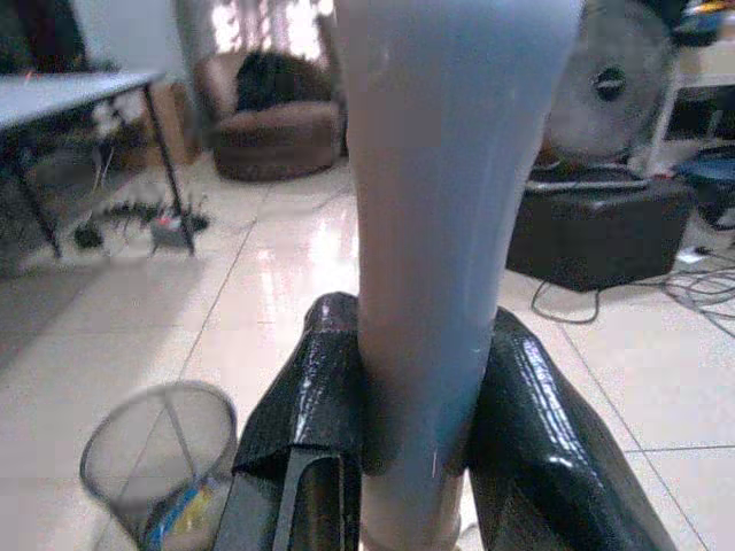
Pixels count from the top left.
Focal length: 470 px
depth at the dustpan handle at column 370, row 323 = not in frame
